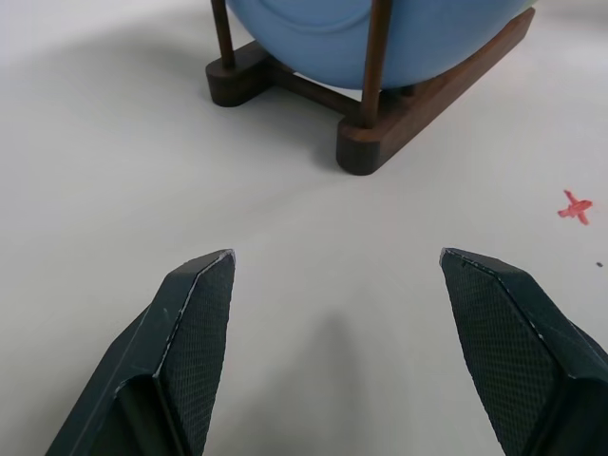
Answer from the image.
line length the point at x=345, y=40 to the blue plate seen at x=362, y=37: 9 mm
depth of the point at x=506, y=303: 71 mm
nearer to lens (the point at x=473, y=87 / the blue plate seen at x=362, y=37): the blue plate seen at x=362, y=37
